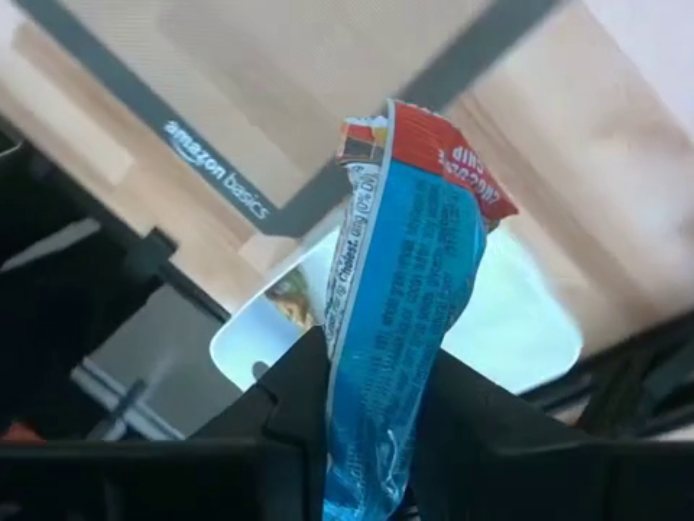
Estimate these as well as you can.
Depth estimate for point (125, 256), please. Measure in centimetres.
38.2 centimetres
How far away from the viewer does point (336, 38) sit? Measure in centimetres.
27.4 centimetres
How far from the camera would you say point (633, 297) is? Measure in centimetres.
32.3 centimetres
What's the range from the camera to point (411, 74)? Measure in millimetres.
277 millimetres
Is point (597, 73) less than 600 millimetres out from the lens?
yes
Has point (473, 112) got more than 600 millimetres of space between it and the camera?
no
